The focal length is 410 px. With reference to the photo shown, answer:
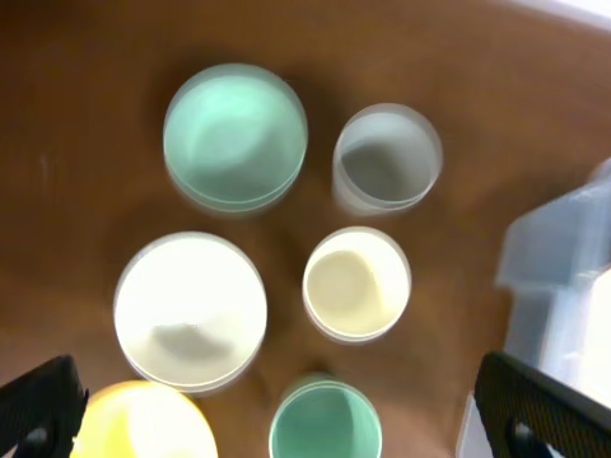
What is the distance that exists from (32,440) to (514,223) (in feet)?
1.358

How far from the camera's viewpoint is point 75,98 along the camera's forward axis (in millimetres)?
384

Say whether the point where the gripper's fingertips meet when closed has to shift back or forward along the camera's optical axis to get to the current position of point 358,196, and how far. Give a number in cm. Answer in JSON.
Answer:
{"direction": "forward", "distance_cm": 25.4}

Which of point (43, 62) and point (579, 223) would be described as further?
point (43, 62)

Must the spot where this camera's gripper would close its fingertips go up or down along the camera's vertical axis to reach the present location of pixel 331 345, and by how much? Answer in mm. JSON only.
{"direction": "down", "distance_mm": 71}

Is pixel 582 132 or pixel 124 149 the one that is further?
pixel 582 132

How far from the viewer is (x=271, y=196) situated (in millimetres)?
375

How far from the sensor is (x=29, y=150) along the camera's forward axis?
373 mm

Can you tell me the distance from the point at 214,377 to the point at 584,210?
0.979 ft

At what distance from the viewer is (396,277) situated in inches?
12.15

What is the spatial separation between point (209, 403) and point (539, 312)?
0.293m

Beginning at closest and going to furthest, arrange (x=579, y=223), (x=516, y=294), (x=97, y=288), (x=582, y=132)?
(x=579, y=223) < (x=97, y=288) < (x=516, y=294) < (x=582, y=132)

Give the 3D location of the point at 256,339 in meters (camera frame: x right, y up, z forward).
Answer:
(-0.040, -0.090, 0.334)

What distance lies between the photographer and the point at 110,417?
0.343 metres

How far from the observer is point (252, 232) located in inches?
14.95

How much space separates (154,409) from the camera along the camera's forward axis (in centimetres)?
35.1

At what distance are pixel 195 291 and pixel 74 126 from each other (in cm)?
19.6

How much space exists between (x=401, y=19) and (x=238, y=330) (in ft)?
1.130

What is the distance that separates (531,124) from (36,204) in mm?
482

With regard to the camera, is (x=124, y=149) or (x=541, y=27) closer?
(x=124, y=149)

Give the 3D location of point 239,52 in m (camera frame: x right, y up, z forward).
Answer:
(-0.065, 0.173, 0.403)

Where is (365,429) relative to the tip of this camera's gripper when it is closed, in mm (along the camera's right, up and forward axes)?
(55, -130, 243)

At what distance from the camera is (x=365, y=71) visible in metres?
0.411

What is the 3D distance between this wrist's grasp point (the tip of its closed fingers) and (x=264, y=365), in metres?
0.285

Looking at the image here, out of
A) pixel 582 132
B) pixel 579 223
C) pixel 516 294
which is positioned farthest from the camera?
pixel 582 132

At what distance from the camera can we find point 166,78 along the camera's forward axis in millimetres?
394

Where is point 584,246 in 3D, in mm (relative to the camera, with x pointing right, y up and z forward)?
(174, -11, 266)
